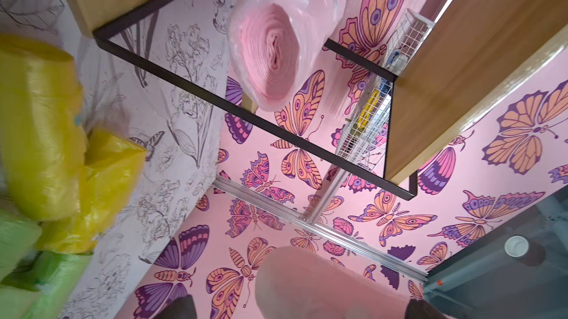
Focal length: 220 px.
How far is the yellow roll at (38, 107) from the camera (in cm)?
17.8
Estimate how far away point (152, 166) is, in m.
0.42
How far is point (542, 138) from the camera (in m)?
0.57
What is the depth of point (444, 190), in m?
0.72
